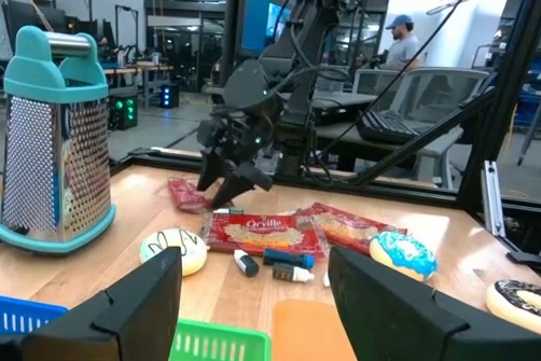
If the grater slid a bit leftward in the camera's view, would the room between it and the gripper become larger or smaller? larger
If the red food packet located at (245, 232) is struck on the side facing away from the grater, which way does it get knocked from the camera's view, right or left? left
